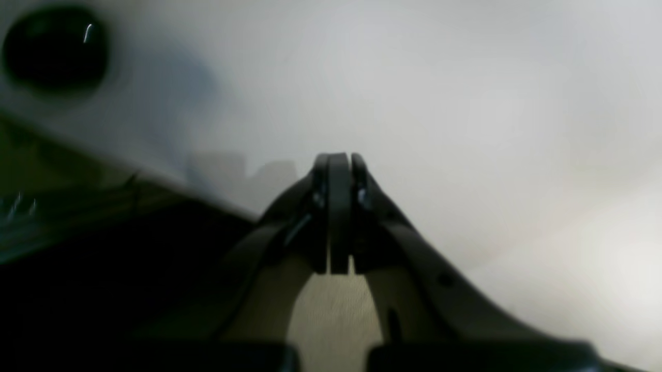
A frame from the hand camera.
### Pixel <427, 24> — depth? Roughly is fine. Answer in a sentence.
The distance from the camera to pixel <427, 24> comes out to 195 mm.

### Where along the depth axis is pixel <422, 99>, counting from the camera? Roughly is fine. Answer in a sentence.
The estimated depth of pixel <422, 99> from the camera is 205 mm.

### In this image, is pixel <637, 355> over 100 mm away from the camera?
yep

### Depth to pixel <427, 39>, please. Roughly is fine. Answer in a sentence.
The distance from the camera to pixel <427, 39> comes out to 197 mm.

